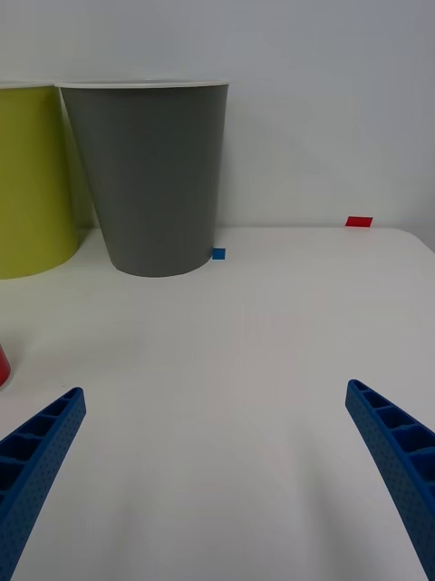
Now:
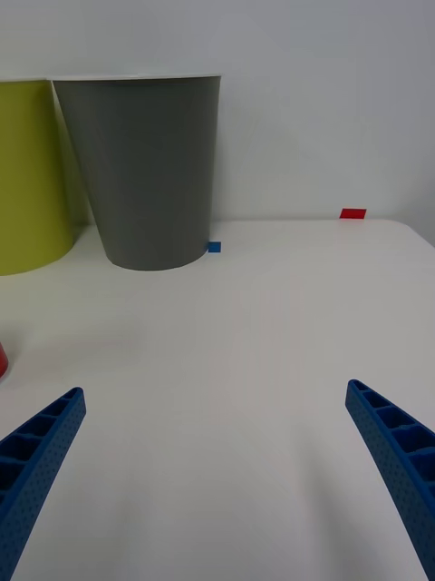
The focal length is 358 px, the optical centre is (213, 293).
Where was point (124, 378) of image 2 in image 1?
[125, 387]
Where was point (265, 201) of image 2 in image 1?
[270, 207]
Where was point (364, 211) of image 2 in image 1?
[371, 219]
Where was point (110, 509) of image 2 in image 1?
[108, 522]
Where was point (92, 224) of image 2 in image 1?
[97, 228]
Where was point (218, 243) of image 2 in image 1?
[223, 250]
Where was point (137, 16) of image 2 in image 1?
[146, 23]
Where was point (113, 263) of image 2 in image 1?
[117, 268]
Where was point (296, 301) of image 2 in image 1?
[300, 311]
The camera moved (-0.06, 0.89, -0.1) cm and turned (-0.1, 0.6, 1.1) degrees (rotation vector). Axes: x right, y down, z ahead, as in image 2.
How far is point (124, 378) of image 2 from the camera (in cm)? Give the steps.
In image 1: (125, 387)
Lens distortion: small
With the camera's turn undone = (125, 387) rotated by (0.1, -0.6, -1.1) degrees = (123, 388)
Disparity in y = 388 - 378 = 10 px
Pixels from centre = 388 - 293 = 95 px
Depth = (focal length * move down - pixels from centre * move ahead) / disparity = (358 * 0.89 - 95 * (-0.1)) / 10 = (318.62 - (-9.5)) / 10 = 328.12 / 10 = 32.8 cm
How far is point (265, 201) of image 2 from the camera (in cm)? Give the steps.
In image 1: (270, 207)
Lens distortion: small
With the camera's turn undone = (270, 207) rotated by (0.1, -0.6, -1.1) degrees = (265, 205)
Disparity in y = 205 - 201 = 4 px, too small to triangulate
Depth ~ 61.5 cm
